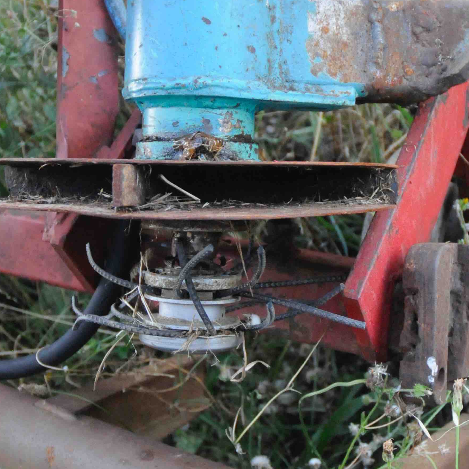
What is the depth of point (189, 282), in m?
0.66
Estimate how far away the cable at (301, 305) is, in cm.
69.5
